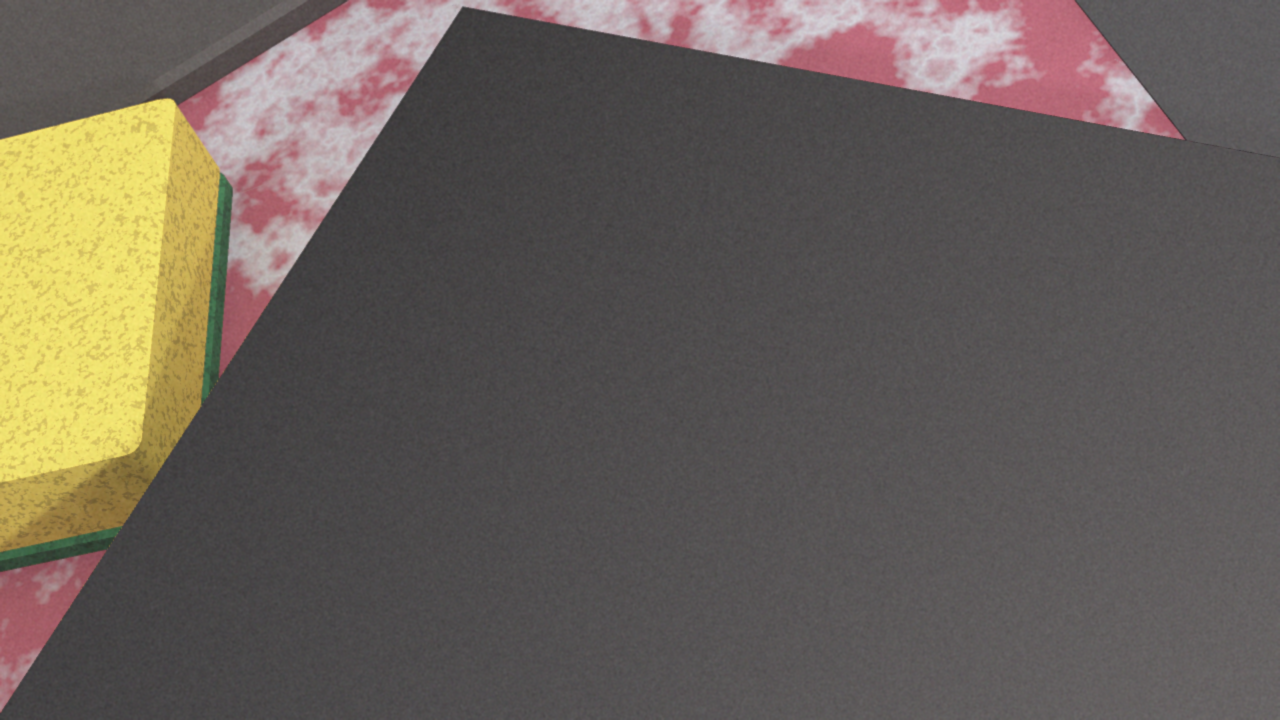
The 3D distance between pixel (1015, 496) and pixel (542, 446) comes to 3.2 in.
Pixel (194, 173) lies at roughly 18.2 in from the camera.
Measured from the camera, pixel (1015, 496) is 12.9 in away.
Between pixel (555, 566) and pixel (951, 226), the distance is 3.5 in.
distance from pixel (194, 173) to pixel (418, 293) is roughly 3.9 in
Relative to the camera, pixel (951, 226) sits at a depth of 14.2 in.
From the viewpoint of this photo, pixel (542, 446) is 14.2 in away.
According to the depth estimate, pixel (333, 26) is 19.9 in from the camera.
